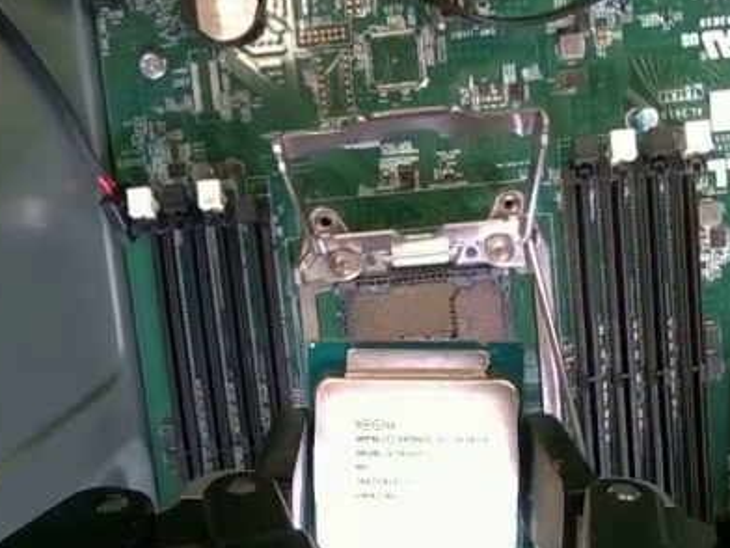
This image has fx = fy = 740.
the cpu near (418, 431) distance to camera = 14 centimeters
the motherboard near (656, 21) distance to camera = 21 centimeters
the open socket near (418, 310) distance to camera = 22 centimeters
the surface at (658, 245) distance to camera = 22 centimeters
